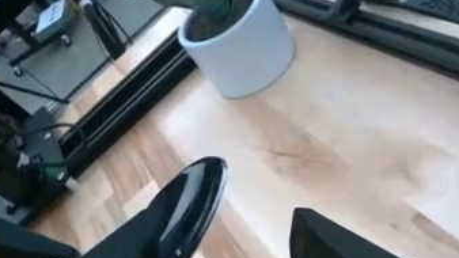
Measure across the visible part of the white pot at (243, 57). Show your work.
True size ≈ 8.9 cm
Edges: (204, 71), (278, 12)
Apparent size = sqrt((278 - 204)^2 + (71 - 12)^2) = 95 px
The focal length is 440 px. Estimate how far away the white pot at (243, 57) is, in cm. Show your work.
Depth = focal length * true size / apparent size = 440 * 8.9 / 95 = 41.2 cm
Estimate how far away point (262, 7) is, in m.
0.403
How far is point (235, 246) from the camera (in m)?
0.343
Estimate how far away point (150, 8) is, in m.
3.094
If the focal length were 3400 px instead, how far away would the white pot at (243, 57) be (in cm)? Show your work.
Depth = focal length * true size / apparent size = 3400 * 8.9 / 95 = 318.5 cm
